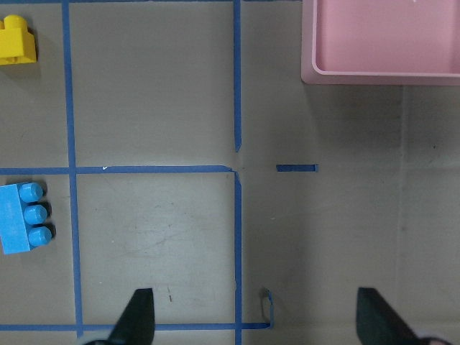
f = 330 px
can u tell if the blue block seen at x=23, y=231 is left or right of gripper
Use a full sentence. For alignment with the blue block seen at x=23, y=231, the direction of travel is left.
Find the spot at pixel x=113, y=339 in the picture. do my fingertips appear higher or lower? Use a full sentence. The fingertips are higher in the picture.
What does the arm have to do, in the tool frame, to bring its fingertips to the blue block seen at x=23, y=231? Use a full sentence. It's 302 mm to the left, 56 mm down and 292 mm forward.
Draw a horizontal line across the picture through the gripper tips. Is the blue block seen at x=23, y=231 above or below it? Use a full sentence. In the picture, the blue block seen at x=23, y=231 is above the gripper tips.
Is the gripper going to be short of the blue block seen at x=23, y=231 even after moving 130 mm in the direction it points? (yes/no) yes
